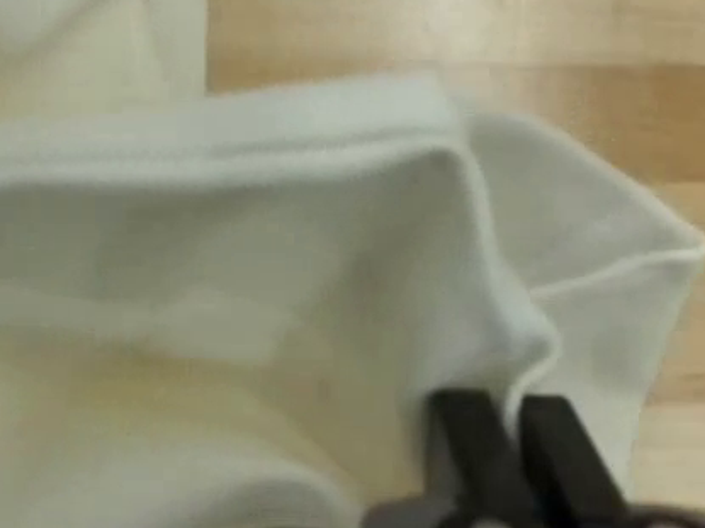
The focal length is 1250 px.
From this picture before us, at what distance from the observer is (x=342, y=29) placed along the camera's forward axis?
0.253m

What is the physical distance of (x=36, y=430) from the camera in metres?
0.210

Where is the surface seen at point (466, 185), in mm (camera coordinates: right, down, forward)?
(16, -11, 182)

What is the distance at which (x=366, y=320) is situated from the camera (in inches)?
7.39

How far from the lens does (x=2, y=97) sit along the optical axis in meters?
0.221

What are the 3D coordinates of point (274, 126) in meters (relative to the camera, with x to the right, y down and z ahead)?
(-0.011, -0.020, 0.182)

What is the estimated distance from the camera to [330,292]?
189 millimetres

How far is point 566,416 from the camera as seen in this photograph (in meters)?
0.159

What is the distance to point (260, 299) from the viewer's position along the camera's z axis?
193 mm

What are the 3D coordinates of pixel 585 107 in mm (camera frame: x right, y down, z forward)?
(49, -33, 271)

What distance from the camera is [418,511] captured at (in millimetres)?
144

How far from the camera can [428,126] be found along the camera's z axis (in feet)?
0.594
